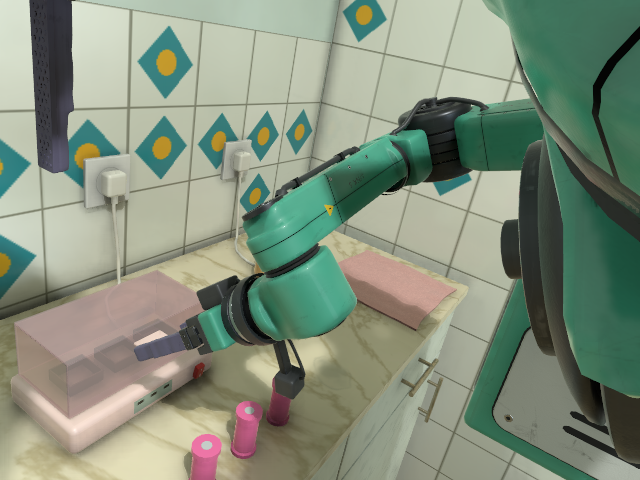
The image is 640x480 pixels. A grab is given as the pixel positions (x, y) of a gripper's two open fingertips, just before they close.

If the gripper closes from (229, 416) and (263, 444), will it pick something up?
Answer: Yes

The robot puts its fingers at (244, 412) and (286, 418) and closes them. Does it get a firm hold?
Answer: No

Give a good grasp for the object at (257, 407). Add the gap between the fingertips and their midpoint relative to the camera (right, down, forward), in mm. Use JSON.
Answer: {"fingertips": [[223, 426], [267, 432]], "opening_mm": 53, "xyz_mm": [-90, 230, 581]}

